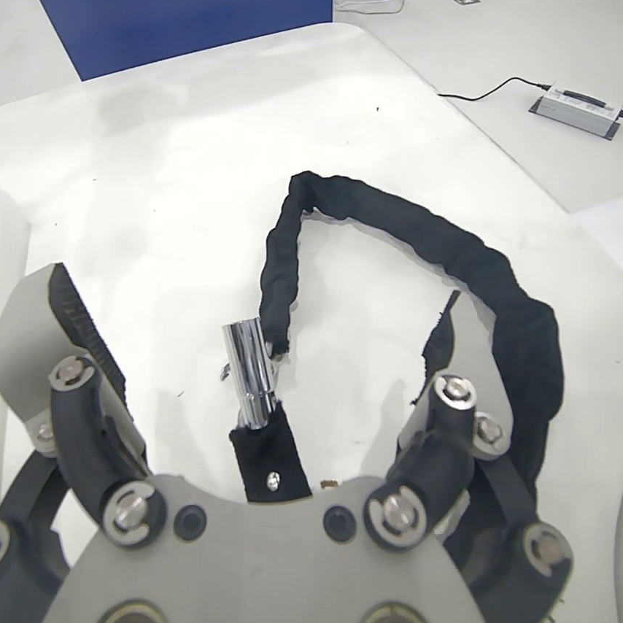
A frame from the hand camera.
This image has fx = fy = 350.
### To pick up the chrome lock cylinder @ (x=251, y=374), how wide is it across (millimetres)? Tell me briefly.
The chrome lock cylinder @ (x=251, y=374) has a width of 19 millimetres.

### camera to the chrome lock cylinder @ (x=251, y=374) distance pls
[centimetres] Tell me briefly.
From the viewpoint of this photo, the chrome lock cylinder @ (x=251, y=374) is 16.1 centimetres away.

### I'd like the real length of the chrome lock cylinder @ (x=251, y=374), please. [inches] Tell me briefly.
Along its longest axis, the chrome lock cylinder @ (x=251, y=374) measures 2.0 inches.

